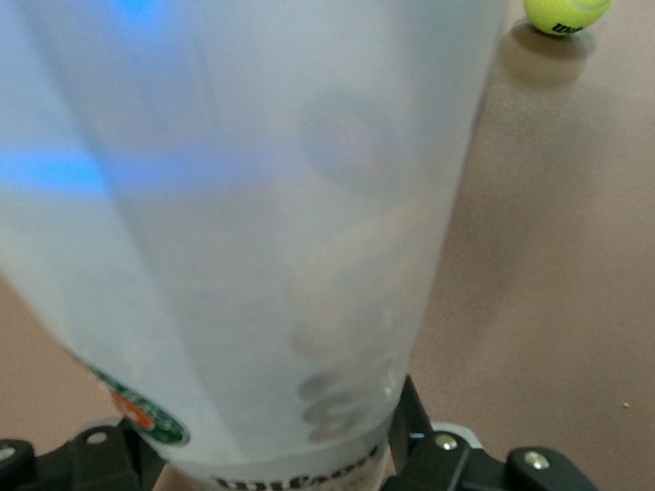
Prompt: What's the distance from my viewpoint to the spot at pixel (84, 226)? No need to be exact. Don't use digits.
Response: Seven centimetres.

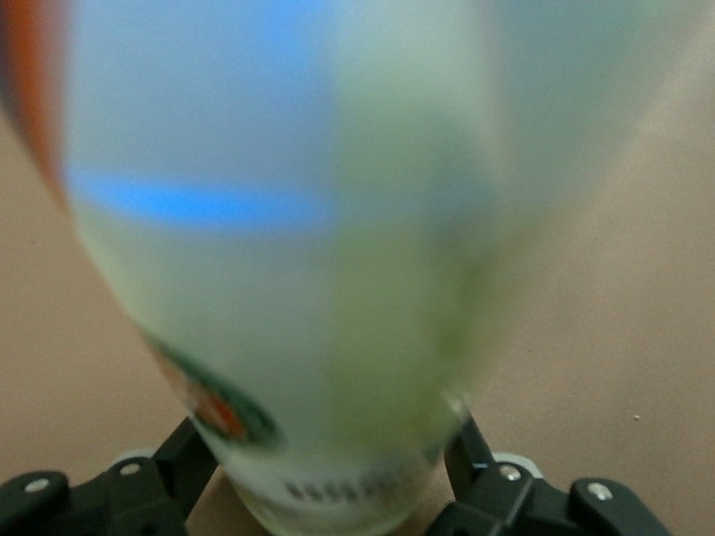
Prompt: What's the distance from my viewpoint to the spot at pixel (57, 243)? No need to be exact. Don't use digits.
Response: Twenty-four centimetres.

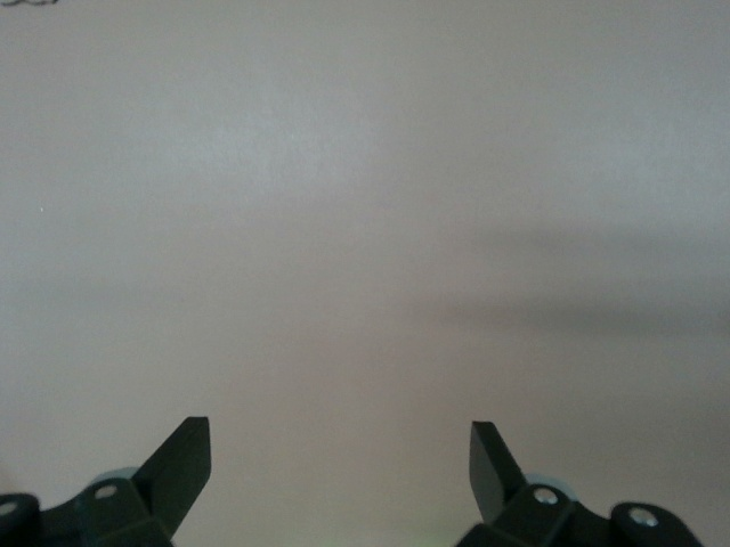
Prompt: What's the distance from my viewpoint to the spot at pixel (529, 470)? No need to be exact. Don't use digits.
Response: Sixty-two centimetres.

